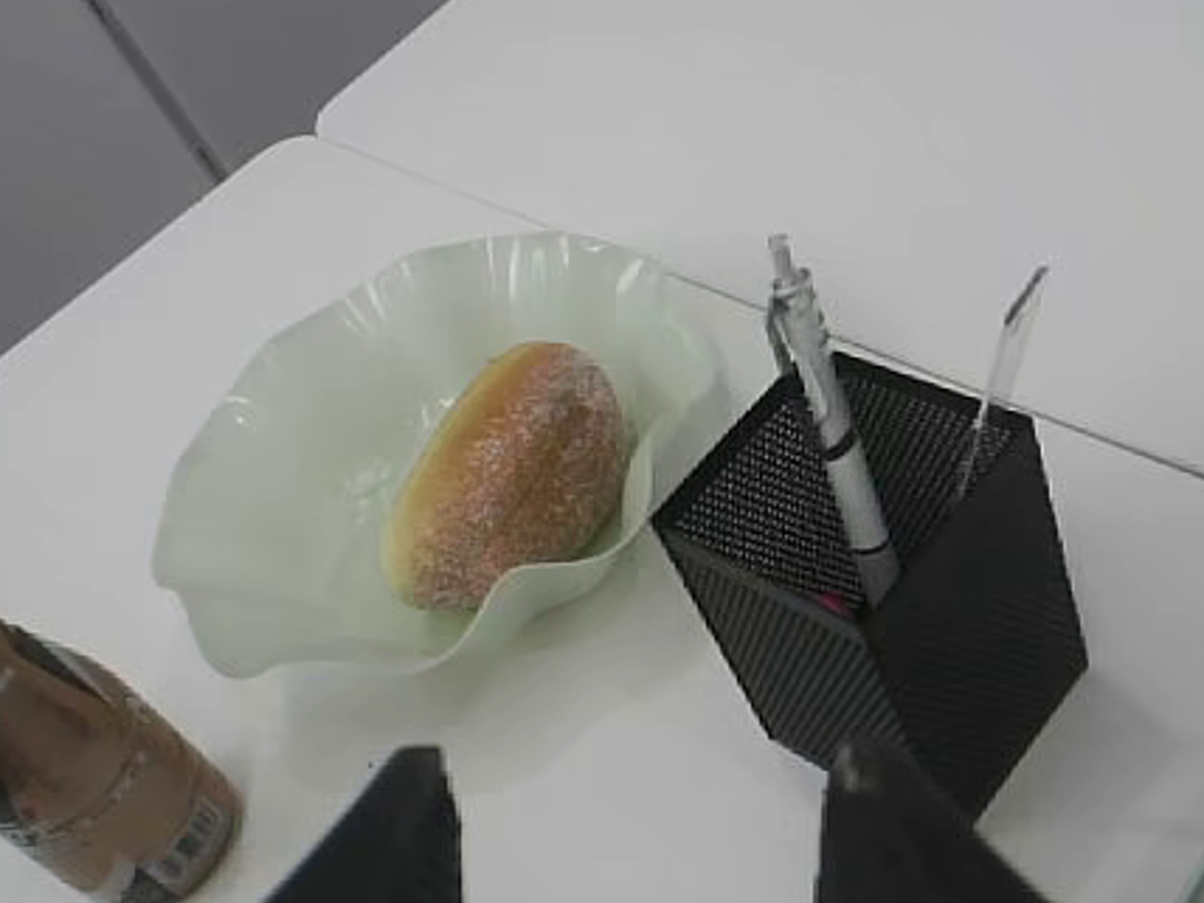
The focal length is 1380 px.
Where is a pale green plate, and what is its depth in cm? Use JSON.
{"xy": [285, 482], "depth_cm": 56.2}
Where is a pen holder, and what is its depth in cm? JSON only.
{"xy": [966, 656], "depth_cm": 35.1}
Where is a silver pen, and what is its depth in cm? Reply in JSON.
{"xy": [797, 327], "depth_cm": 36.3}
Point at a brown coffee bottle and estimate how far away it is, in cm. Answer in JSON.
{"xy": [35, 735], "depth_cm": 41.4}
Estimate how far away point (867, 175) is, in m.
0.604
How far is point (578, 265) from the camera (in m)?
0.552
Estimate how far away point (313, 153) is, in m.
0.813
